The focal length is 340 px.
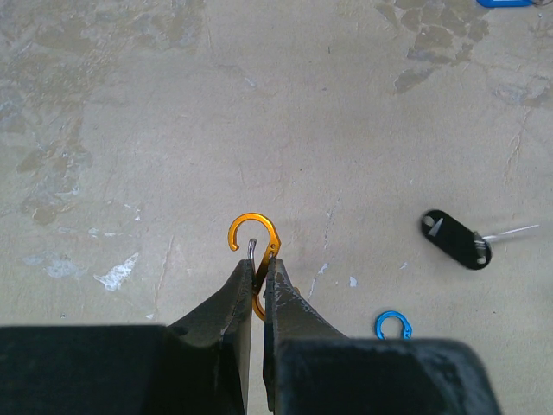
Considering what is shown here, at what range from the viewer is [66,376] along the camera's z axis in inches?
1.17

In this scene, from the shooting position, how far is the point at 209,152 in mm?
232

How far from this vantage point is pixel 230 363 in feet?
0.18

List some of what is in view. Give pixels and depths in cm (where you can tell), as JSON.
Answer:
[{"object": "small blue ring", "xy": [378, 322]}, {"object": "black-tagged key", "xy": [455, 239], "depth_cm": 22.8}, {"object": "orange metal hook-shaped keyring", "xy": [256, 236]}]

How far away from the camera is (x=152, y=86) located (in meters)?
0.23

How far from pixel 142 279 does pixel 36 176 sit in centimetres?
10.0

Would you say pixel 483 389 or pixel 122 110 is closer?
pixel 483 389

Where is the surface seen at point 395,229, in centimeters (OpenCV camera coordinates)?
(7.9, 1.3, 23.3)

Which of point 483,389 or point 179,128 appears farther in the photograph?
point 179,128

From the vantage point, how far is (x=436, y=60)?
0.25 metres

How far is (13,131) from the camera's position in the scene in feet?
0.74

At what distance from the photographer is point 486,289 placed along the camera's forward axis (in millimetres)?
231

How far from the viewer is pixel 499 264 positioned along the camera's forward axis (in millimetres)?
234

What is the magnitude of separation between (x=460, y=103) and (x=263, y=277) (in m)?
0.21

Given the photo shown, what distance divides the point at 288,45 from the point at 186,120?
92mm

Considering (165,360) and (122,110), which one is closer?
(165,360)

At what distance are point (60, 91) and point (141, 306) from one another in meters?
0.16

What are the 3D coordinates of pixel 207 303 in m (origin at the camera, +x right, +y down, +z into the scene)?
(-0.020, 0.026, 0.093)
